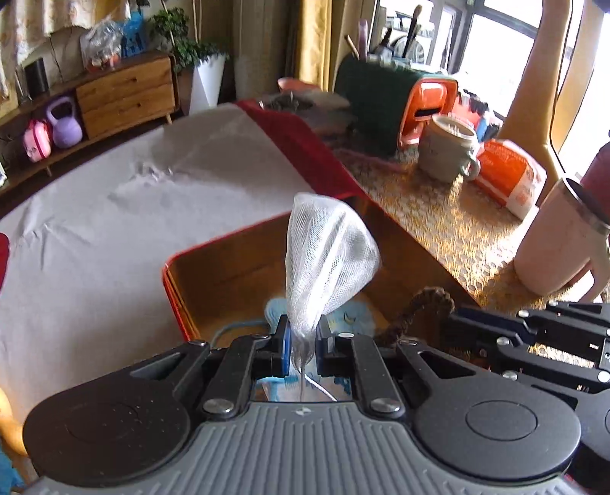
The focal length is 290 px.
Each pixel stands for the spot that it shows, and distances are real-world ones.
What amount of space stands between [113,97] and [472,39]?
2825mm

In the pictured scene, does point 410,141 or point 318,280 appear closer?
point 318,280

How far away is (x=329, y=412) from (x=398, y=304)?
0.20 meters

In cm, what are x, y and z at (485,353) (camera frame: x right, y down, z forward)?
(9.6, 5.3, 12.0)

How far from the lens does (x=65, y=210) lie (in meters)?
0.28

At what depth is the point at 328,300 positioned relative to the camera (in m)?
0.14

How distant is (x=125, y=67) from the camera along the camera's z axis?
0.92 meters

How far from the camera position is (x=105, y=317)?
0.20 meters

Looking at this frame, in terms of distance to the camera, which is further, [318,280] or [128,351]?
[128,351]

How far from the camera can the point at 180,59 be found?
105.3cm

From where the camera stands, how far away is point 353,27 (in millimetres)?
1122

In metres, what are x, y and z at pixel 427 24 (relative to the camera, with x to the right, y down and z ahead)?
(0.882, -1.616, 1.377)

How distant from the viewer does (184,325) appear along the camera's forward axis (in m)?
0.15

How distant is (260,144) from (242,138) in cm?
2.7

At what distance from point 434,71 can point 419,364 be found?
0.45 m

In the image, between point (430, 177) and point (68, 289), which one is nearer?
point (68, 289)

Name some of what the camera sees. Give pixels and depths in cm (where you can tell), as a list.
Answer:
- red tin box [179, 301]
- white cloth [126, 213]: 28.2 cm
- white mesh pouch [328, 263]

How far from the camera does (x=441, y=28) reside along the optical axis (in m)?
1.54
